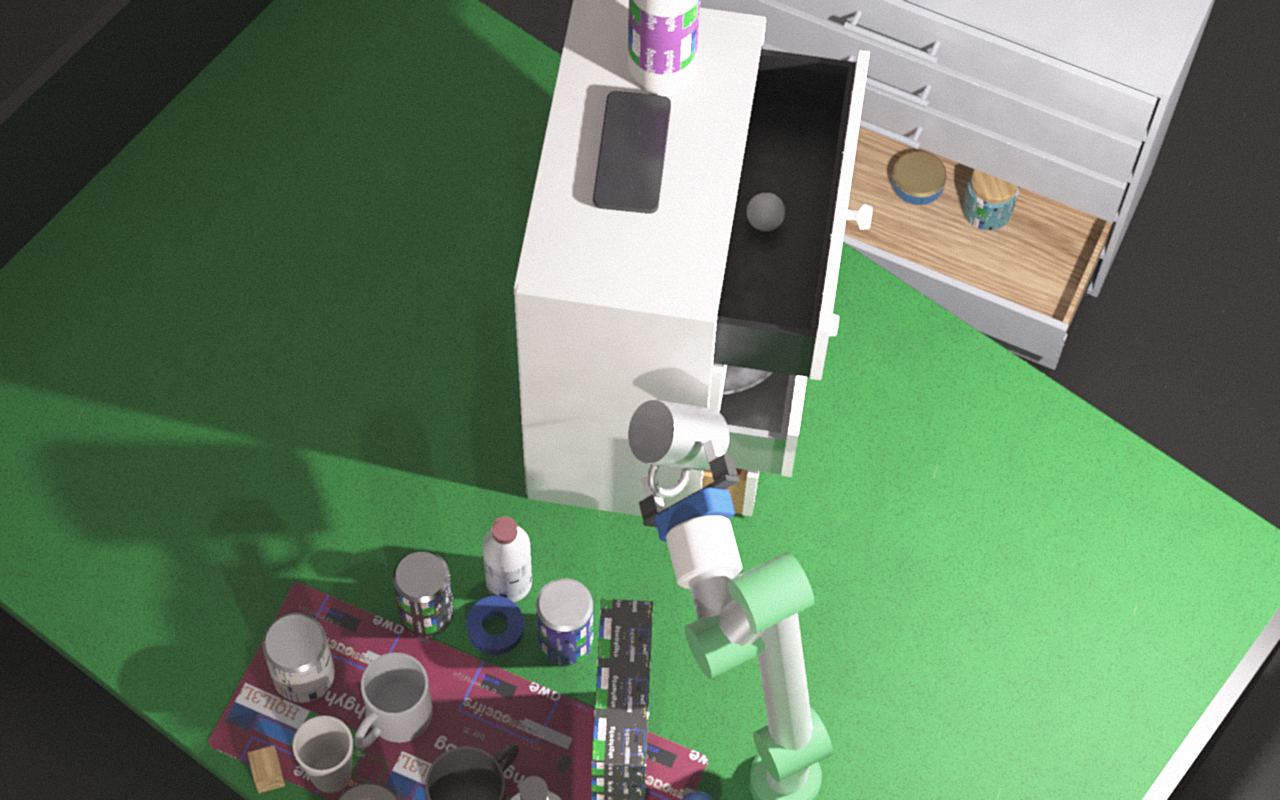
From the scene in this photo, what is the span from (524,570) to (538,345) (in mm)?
364

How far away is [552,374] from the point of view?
9.538ft

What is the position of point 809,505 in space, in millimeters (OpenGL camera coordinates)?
(210, -131, -3228)

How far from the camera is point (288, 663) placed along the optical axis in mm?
3006

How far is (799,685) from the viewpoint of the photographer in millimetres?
2827

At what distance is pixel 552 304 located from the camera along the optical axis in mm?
2759

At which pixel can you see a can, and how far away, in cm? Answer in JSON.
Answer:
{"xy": [423, 593], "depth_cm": 303.4}

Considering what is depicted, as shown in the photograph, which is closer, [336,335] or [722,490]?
[722,490]

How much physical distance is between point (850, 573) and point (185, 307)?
915 mm

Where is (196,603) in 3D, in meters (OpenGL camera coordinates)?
(-0.537, -0.247, -3.158)

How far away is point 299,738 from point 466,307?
2.113 feet

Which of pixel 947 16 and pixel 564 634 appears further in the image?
pixel 947 16

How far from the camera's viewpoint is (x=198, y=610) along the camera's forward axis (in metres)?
3.154

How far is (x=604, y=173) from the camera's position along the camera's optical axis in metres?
2.806

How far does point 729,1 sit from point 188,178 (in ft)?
3.107

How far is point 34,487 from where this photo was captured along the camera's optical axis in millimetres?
3222

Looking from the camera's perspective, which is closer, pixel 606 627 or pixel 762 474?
pixel 606 627

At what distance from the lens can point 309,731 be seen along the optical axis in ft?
9.831
